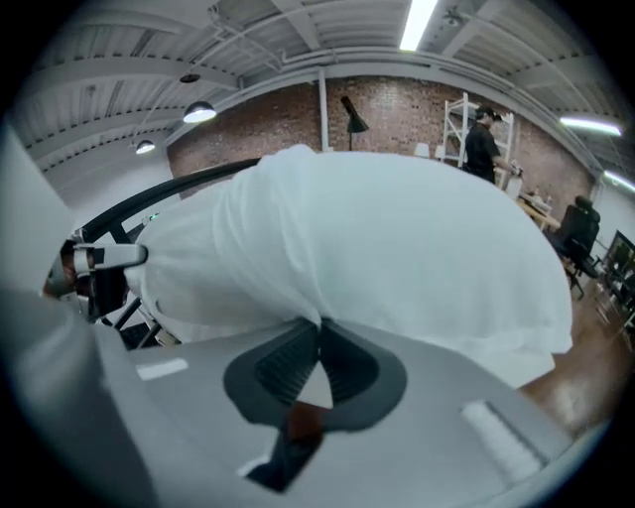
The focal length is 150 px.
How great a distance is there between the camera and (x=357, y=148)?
7.763 feet

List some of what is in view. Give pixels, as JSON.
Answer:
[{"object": "pillowcase", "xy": [397, 238]}]

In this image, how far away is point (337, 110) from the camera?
2078 mm

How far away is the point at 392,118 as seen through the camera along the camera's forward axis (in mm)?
1912

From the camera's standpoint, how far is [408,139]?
202.4 cm

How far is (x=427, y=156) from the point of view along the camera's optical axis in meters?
1.530

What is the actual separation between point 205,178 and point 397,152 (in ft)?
9.284

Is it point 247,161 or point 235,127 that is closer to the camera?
point 247,161

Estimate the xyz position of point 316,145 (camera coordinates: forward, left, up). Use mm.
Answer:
(2537, 60, 1953)

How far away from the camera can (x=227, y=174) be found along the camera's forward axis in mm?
872

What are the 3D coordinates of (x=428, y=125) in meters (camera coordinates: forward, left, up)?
(1.771, -1.856, 2.077)

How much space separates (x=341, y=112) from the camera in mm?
2083

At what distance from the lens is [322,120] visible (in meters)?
2.129

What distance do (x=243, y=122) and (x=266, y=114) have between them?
622 millimetres

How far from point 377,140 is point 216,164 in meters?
3.942

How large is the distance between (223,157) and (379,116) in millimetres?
3656
